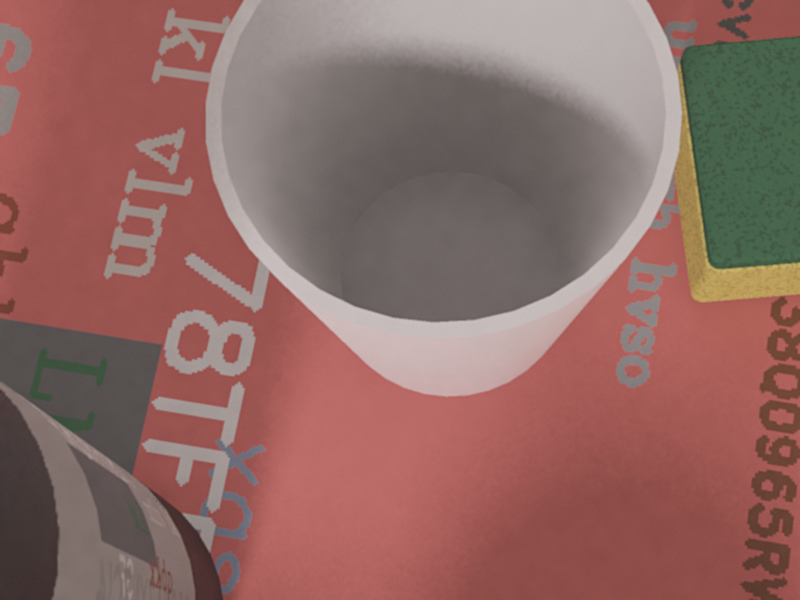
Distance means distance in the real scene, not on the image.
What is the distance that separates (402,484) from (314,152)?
8.9 centimetres

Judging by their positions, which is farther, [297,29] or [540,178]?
[540,178]

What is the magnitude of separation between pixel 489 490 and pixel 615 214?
0.090 m

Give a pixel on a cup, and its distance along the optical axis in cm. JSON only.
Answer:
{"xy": [443, 167], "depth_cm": 38.4}

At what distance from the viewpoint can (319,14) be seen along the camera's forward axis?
304mm

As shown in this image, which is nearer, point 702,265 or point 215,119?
point 215,119

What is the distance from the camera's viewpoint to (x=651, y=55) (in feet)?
0.914

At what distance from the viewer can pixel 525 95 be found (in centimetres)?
34.0

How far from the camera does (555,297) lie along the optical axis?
26.4 cm

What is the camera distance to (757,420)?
36.8 cm

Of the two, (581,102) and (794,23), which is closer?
(581,102)

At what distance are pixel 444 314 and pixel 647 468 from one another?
0.214 feet

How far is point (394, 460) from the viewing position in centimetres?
36.9

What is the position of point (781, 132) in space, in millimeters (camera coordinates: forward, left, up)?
(352, -93, 41)

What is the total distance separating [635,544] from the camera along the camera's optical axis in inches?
14.19

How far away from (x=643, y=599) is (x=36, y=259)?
0.183 m

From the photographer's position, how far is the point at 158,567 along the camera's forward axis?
0.941 ft

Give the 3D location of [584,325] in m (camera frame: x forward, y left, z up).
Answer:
(0.377, -0.048, -0.007)
